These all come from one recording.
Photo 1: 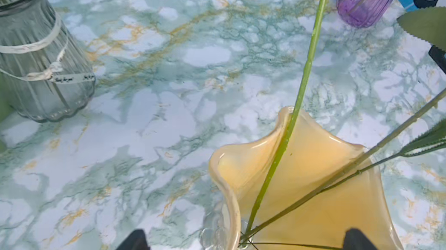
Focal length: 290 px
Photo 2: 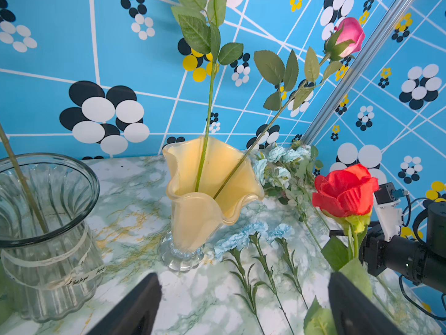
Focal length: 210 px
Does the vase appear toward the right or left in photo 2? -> left
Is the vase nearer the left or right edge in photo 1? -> left
